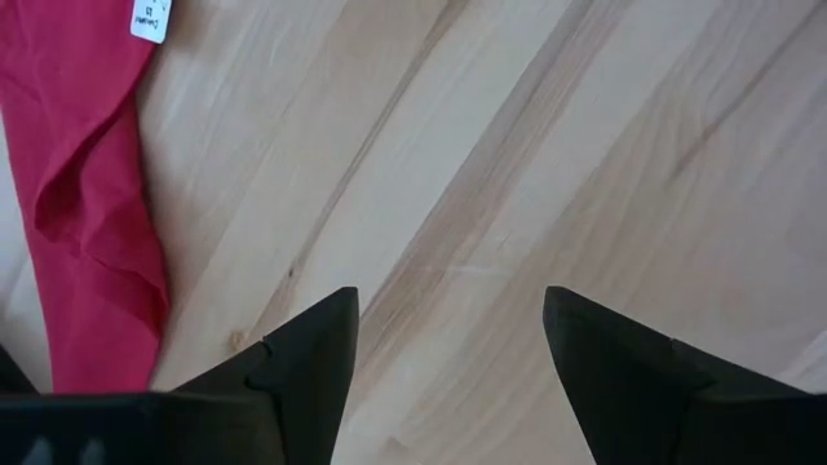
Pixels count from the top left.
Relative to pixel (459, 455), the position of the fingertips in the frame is higher.
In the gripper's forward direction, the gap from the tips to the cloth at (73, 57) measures 7 in.
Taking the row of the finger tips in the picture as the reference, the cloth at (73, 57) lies above it.
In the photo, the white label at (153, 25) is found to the left of the gripper.
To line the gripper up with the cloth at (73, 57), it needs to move 9 in left.
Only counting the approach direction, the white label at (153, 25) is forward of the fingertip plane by 6 in.
